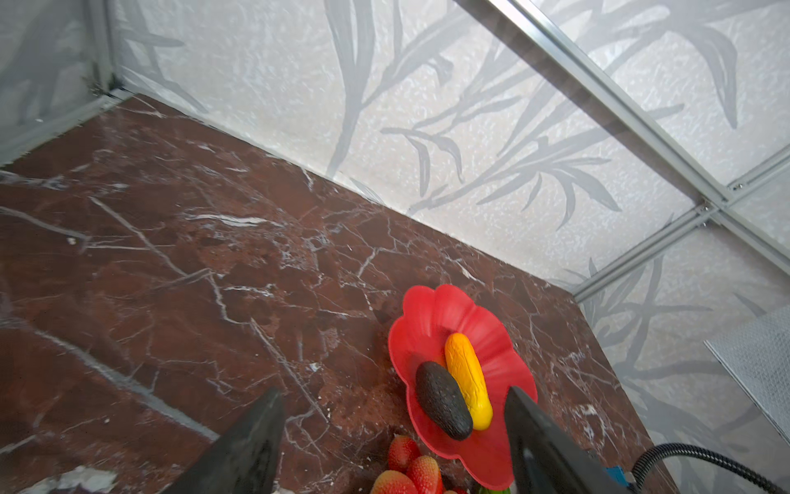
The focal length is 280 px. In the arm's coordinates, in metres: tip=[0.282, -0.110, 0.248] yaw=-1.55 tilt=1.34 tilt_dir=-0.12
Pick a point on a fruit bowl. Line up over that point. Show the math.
Fruit bowl: pixel (440, 313)
Going straight down, the gripper lands: below the image
Gap right in the image ≈ 0.220 m
Gap up in the image ≈ 0.237 m
Image right, in the arm's axes = (cos(yaw), sin(yaw)) = (cos(-1.55), sin(-1.55)) = (0.021, -1.000)
Image up, in the arm's axes = (-sin(yaw), cos(yaw)) = (1.000, 0.021)
Move = gap right × image right + gap up × image up = 0.220 × (0.021, -1.000) + 0.237 × (1.000, 0.021) = (0.242, -0.215) m
Target = tip + move = (0.282, -0.110) + (0.242, -0.215) = (0.524, -0.325) m
Distance to move = √(0.242² + (-0.215)²) = 0.324 m
Lined up already (within 0.02 m)? 0.324 ≥ 0.02, so no
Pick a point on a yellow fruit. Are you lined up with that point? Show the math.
Yellow fruit: pixel (465, 369)
Going straight down, the gripper lands: below the image
Gap right in the image ≈ 0.234 m
Gap up in the image ≈ 0.144 m
Image right, in the arm's axes = (cos(yaw), sin(yaw)) = (cos(-1.55), sin(-1.55)) = (0.021, -1.000)
Image up, in the arm's axes = (-sin(yaw), cos(yaw)) = (1.000, 0.021)
Move = gap right × image right + gap up × image up = 0.234 × (0.021, -1.000) + 0.144 × (1.000, 0.021) = (0.149, -0.231) m
Target = tip + move = (0.282, -0.110) + (0.149, -0.231) = (0.431, -0.341) m
Distance to move = √(0.149² + (-0.231)²) = 0.275 m
Lined up (within 0.02 m)? 0.275 ≥ 0.02, so no
